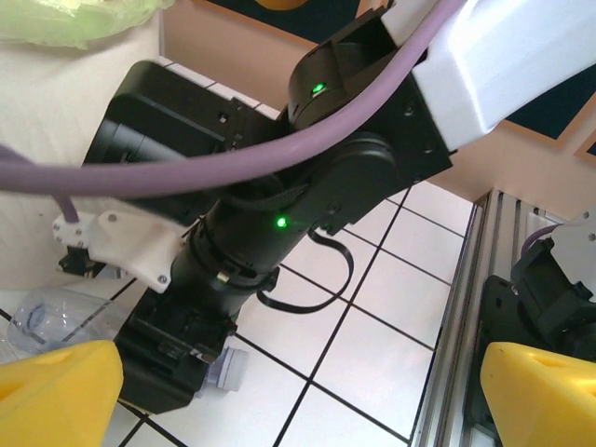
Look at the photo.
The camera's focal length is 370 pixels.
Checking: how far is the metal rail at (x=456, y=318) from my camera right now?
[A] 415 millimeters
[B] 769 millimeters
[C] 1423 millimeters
[A]
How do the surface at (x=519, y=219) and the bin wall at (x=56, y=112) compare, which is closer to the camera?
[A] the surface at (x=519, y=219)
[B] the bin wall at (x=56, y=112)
[B]
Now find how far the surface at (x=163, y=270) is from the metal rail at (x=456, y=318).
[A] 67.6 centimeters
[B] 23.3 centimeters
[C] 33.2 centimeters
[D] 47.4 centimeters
[C]
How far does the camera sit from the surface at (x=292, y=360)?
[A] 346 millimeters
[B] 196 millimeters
[A]
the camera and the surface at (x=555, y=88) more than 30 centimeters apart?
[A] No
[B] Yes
[B]
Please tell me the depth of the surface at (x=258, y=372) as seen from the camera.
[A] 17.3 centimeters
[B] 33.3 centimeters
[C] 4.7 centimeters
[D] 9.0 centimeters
[B]
